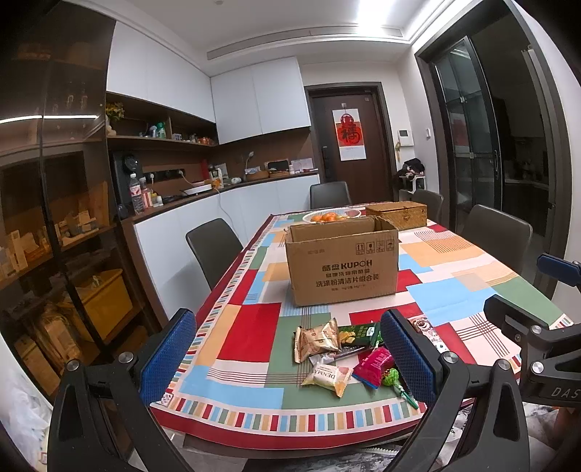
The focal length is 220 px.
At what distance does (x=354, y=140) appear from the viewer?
8.157ft

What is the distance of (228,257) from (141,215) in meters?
0.530

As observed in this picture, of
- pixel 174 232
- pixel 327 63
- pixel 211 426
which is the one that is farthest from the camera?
pixel 327 63

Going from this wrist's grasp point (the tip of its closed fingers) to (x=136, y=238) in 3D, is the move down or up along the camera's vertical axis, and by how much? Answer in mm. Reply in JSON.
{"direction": "up", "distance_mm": 75}

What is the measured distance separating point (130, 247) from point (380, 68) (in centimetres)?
313.5

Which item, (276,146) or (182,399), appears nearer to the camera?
(182,399)

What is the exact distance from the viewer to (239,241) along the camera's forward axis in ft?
4.345

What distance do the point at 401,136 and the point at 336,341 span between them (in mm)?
2737

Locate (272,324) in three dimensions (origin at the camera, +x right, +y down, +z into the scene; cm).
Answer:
(-3.2, 15.9, 44.0)

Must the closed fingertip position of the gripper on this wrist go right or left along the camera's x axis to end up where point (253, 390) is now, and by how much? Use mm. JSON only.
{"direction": "left", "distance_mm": 52}

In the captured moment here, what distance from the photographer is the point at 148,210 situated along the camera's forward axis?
1048 mm

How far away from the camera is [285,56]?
1758 mm

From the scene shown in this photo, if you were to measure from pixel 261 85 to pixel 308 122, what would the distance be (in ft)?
2.226

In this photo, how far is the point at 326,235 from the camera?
1.856 feet

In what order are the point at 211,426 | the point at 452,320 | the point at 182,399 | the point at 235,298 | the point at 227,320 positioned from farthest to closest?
1. the point at 235,298
2. the point at 227,320
3. the point at 452,320
4. the point at 182,399
5. the point at 211,426

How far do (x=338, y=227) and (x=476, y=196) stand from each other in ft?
5.796

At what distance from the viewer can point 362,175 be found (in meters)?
2.628

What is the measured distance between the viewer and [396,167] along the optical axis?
2373mm

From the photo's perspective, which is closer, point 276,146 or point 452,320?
point 452,320

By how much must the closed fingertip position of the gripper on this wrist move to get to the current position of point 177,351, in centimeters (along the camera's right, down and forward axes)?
(-5.0, 1.2, -4.7)

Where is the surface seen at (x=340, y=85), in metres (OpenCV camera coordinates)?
(0.625, -1.922, 2.098)

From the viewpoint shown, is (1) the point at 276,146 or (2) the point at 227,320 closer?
(2) the point at 227,320

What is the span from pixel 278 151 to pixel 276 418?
2586 mm

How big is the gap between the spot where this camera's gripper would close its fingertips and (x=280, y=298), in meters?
0.412

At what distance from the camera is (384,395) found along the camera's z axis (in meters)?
0.235

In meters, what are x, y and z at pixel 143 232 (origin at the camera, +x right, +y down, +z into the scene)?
(-0.721, -0.074, 0.948)

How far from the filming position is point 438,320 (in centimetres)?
34.0
